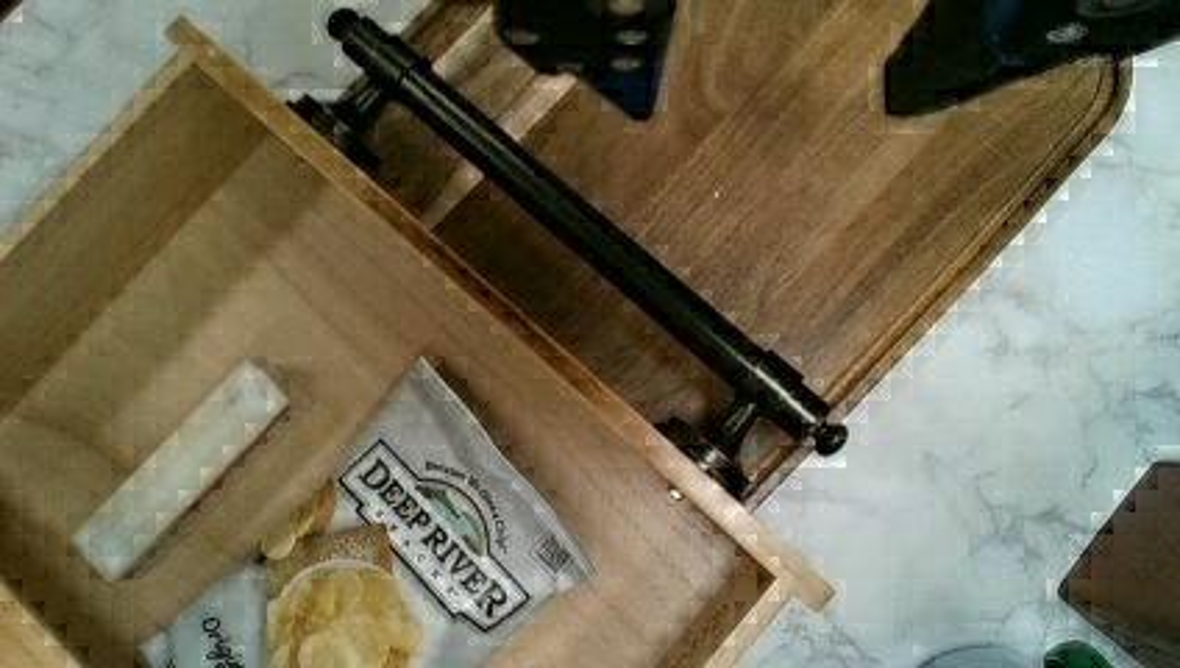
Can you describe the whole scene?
A light wooden drawer with a dark bar handle fills the left and lower part of the view, and inside it are a grey Deep River chip bag and a white bar-shaped item. Beyond the handle is a brown wooden board with rounded corners and a groove near its edge, resting on a white and grey marble-patterned surface. Two dark gripper fingers reach in from the top, and a brown object and part of something green show at the lower right.
real length of the small white bar near (182,466) (millimetres)?
About 116 mm
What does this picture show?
An open wooden drawer with a dark metal handle holds a bag of Deep River chips and a white bar-shaped object, with a wooden board and a marble-patterned surface beside it.
Could you work out the distance between the chip bag near (404,558) and the small white bar near (182,466) (millimetres)?
About 115 mm
Let me know whether the small white bar near (182,466) exceeds 20 mm in width. (Y/N)
Y
